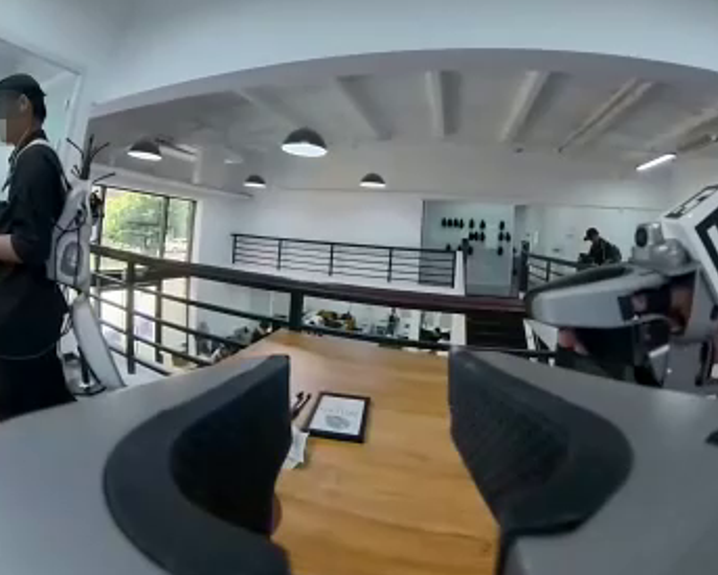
Prompt: what is distance of point [348, 350] to the camera
Use meters. Round it.
Response: 1.3 meters

Prompt: What is the depth separation between point [130, 143] and point [482, 124], the farther of the two? Use meters. Round it.
Response: 1.3 meters

Prompt: I'm trying to figure out if point [86, 145] or point [631, 74] is closer to the camera. Which?
Response: Point [631, 74]

